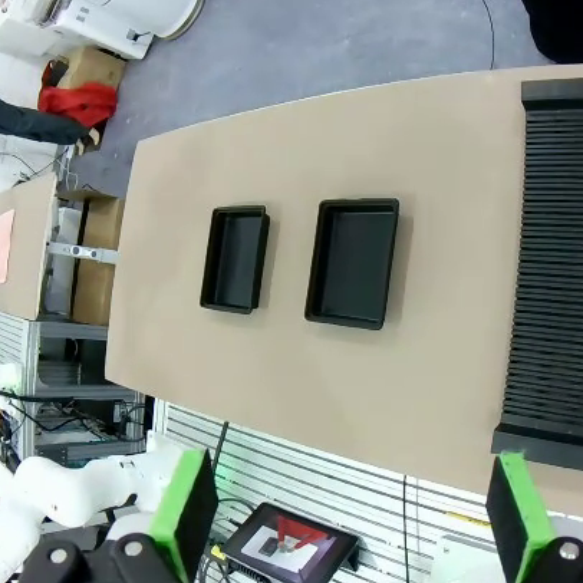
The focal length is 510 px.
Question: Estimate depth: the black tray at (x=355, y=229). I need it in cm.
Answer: 78.7 cm

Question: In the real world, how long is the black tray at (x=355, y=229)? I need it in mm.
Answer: 189 mm

